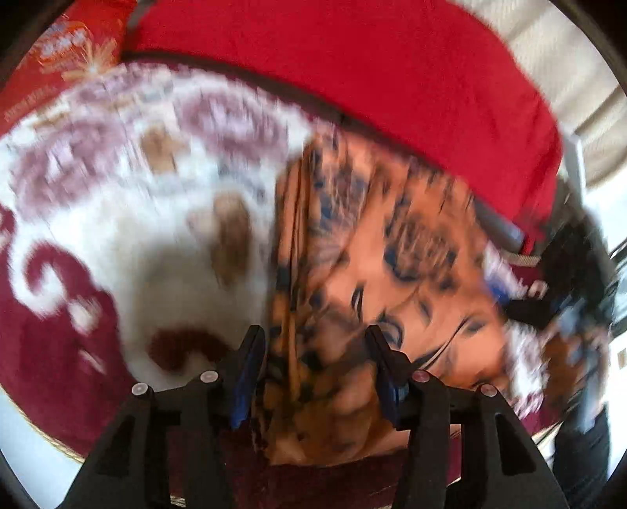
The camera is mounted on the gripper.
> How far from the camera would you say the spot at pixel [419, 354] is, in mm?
It's 134 millimeters away.
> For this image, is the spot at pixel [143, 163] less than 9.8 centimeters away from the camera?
No.
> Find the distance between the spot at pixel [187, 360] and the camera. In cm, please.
It's roughly 11.2 centimeters from the lens.
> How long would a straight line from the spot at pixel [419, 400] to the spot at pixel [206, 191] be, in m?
About 0.181 meters apart.
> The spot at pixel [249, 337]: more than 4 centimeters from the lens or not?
Yes.
